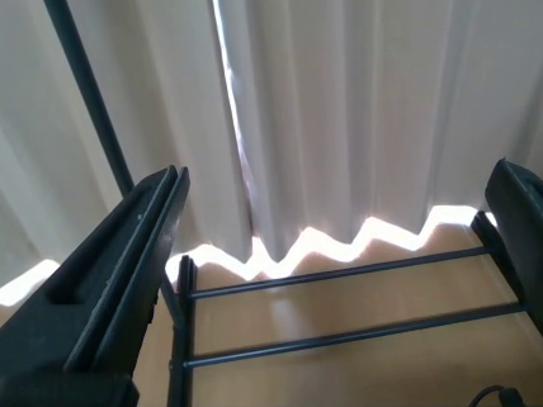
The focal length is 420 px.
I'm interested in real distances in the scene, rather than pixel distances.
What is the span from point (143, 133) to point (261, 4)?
326mm

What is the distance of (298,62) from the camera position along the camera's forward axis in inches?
28.57

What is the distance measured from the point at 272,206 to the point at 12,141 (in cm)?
49.4

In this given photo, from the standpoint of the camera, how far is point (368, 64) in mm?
731

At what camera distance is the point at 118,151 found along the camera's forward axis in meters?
0.596

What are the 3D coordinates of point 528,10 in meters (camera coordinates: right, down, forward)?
(0.452, -0.341, 0.683)

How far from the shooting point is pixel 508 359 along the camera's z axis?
0.767 meters

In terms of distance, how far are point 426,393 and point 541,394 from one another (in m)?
0.204

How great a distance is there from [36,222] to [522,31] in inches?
41.52

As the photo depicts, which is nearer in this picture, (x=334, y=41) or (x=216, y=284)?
(x=334, y=41)

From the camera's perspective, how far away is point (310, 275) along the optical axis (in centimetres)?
96.2

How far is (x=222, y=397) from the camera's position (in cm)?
78.3

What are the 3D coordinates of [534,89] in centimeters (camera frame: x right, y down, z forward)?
(52.9, -23.0, 78.2)

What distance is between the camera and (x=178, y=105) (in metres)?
0.781

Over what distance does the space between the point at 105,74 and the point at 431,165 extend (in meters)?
0.650

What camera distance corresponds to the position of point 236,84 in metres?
0.716

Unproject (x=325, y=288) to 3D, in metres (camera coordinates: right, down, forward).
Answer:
(0.123, 0.191, 0.940)

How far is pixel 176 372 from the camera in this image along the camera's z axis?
803 millimetres

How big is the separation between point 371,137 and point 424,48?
20.2cm

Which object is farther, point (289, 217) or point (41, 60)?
point (289, 217)

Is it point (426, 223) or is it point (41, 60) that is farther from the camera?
point (426, 223)
